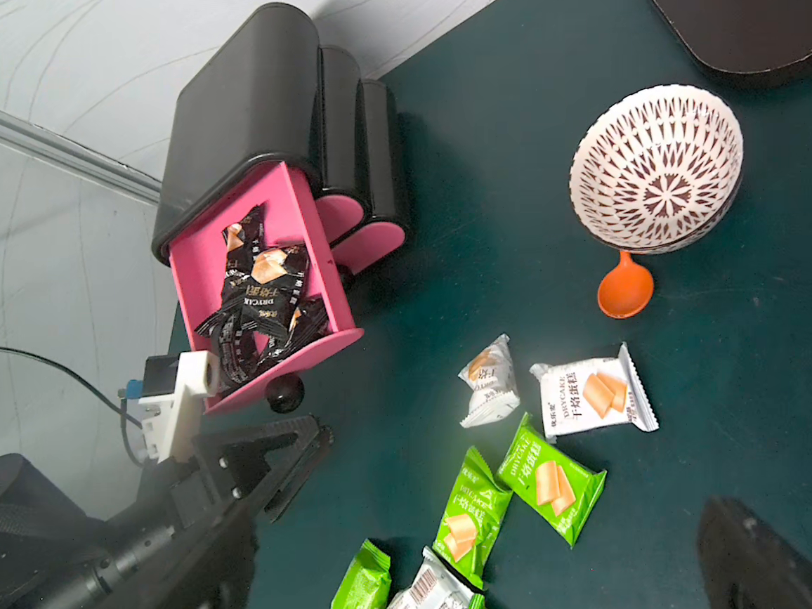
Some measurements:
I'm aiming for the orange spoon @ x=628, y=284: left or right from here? Right
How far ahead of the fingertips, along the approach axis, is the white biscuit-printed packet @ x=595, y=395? 20.2 cm
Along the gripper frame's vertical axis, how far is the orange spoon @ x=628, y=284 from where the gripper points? Down 8.4 cm
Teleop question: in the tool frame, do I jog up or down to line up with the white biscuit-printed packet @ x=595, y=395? Down
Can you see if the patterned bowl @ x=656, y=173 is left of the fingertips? No
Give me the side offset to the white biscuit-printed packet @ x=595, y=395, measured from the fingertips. Right 9.3 cm
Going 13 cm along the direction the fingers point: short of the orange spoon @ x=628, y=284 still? Yes
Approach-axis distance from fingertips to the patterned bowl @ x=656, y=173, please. 29.2 cm
